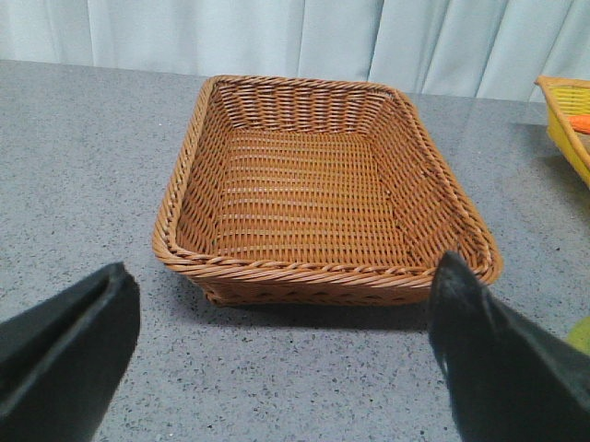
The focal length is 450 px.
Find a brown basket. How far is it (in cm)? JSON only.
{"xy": [314, 193], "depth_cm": 45.9}
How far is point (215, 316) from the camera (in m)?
0.333
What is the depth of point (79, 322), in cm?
7.8
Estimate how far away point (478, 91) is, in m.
0.761
